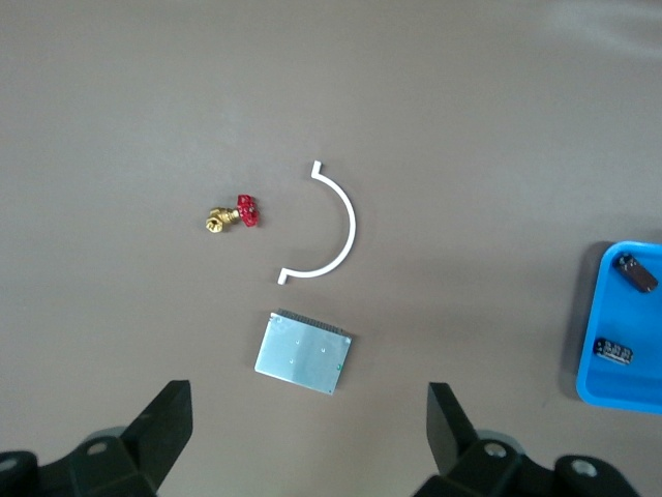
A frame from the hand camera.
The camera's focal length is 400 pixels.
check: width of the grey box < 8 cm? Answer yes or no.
no
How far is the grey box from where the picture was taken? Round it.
63 cm
